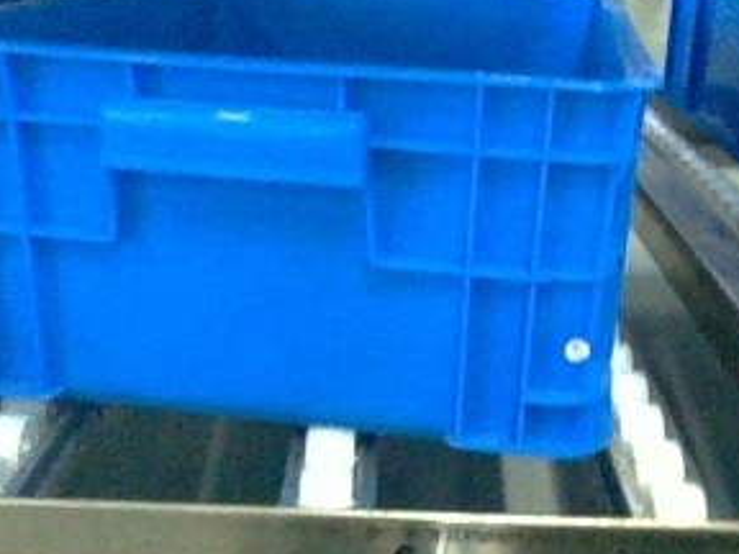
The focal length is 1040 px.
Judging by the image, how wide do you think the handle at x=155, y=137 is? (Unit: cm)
approx. 2.5 cm
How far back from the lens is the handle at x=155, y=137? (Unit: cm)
approx. 38.5 cm
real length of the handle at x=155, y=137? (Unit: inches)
approx. 4.0 in
